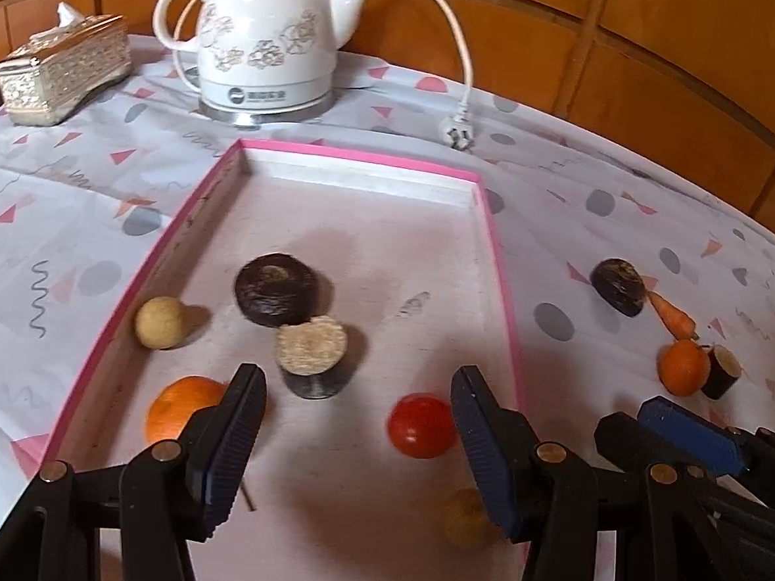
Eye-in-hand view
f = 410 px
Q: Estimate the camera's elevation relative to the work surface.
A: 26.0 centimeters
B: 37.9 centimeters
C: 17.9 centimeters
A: C: 17.9 centimeters
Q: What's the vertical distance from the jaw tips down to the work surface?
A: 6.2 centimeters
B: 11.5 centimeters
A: A: 6.2 centimeters
